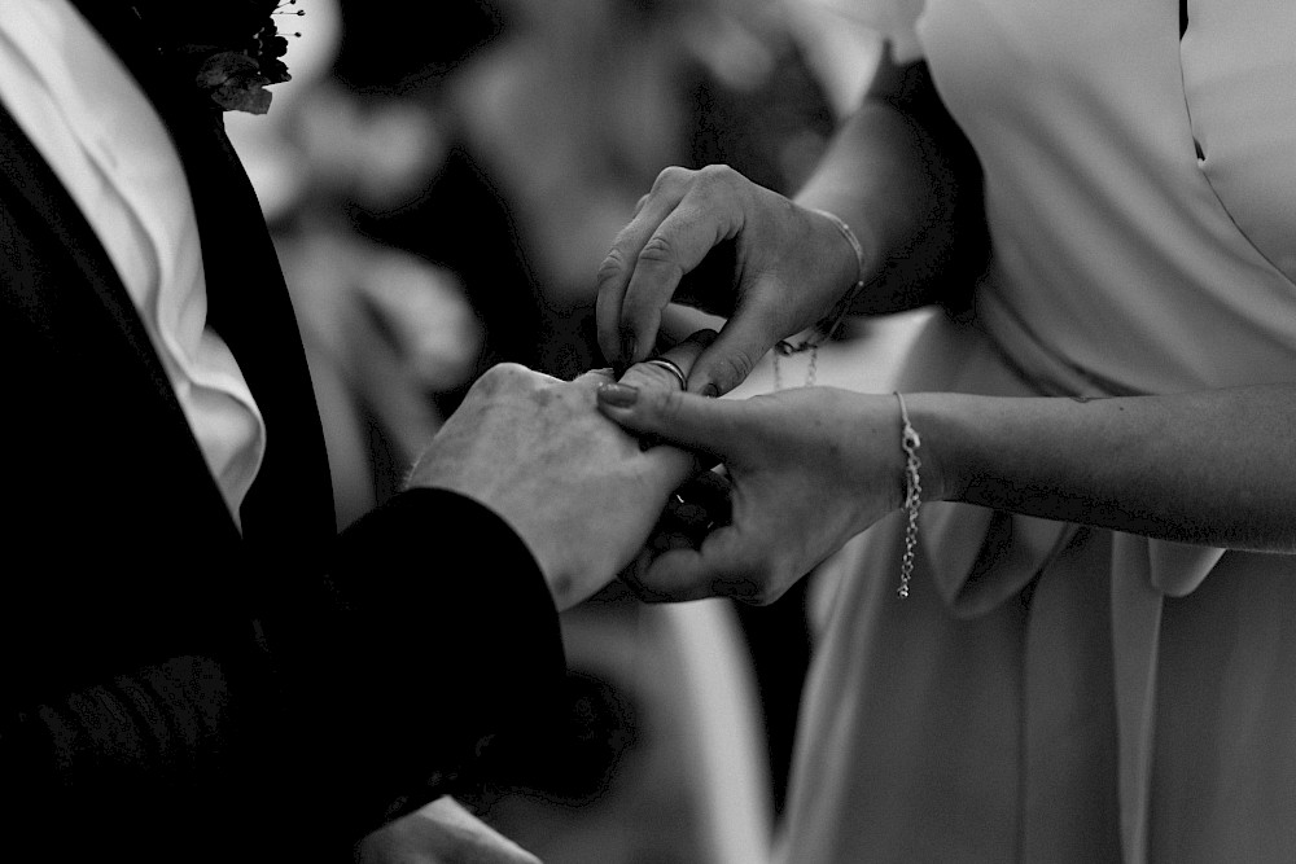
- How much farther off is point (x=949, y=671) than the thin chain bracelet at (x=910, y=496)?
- Roughly 14.6 cm farther from the camera.
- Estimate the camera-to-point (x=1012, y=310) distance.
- It's 106.9 cm away.
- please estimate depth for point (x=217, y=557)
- I'd say 77.9 cm.
